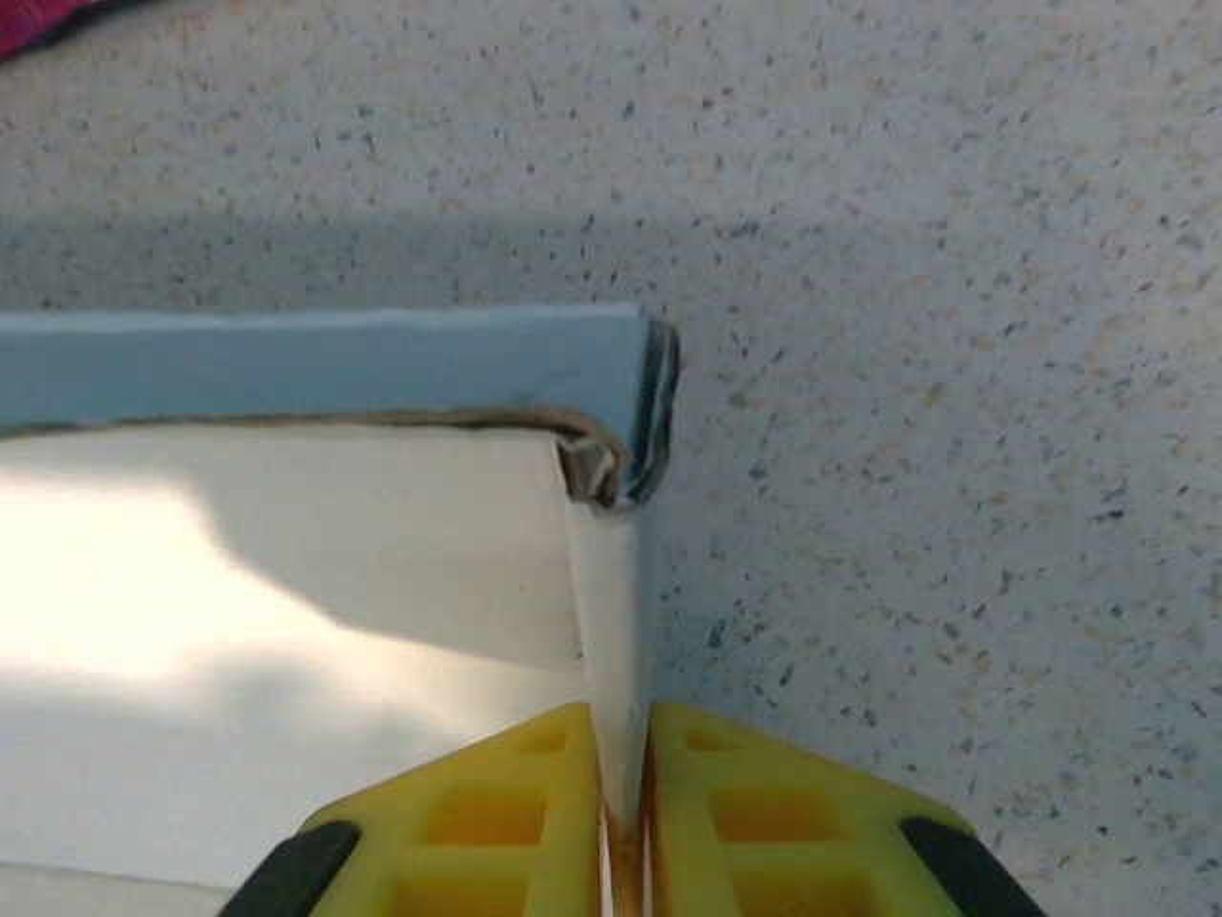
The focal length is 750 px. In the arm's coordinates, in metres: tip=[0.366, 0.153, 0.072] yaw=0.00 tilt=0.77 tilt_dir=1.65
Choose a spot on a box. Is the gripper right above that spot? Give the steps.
Box: at (316, 549)
Going straight down, the gripper lands at: (648, 729)
Error right in the image: about -0.053 m
Error up in the image: about 0.030 m
Image right, in the arm's axes = (cos(yaw), sin(yaw)) = (cos(0.00), sin(0.00)) = (1.000, 0.000)
Image up, in the arm's axes = (-sin(yaw), cos(yaw)) = (0.000, 1.000)
Move = error right * image right + error up * image up = -0.053 * (1.000, 0.000) + 0.030 * (0.000, 1.000) = (-0.053, 0.030) m
Goal = tip + move = (0.366, 0.153) + (-0.053, 0.030) = (0.313, 0.183) m
Distance to move = sqrt((-0.053)^2 + 0.030^2) = 0.061 m
Lined up (within 0.02 m)? 0.061 >= 0.02, so no
